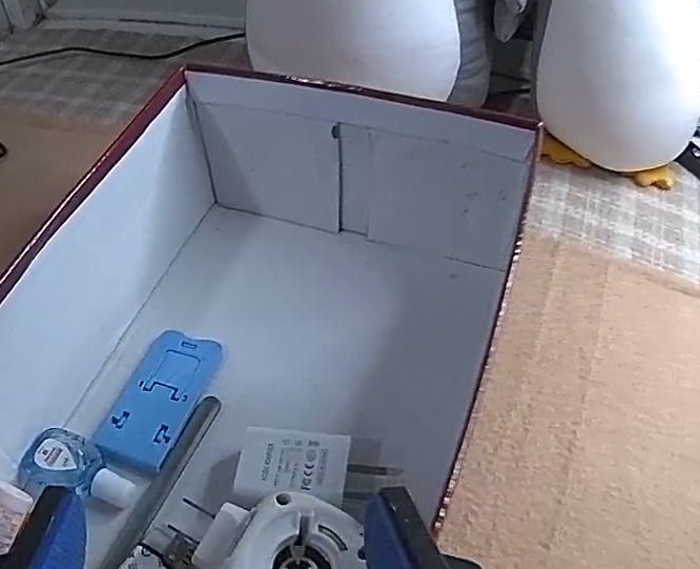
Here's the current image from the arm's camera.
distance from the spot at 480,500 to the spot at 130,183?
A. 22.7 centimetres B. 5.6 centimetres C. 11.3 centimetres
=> A
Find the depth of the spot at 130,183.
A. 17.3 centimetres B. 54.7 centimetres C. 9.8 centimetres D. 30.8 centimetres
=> D
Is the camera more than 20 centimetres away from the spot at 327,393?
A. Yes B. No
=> A
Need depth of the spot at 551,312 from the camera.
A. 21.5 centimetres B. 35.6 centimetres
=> B
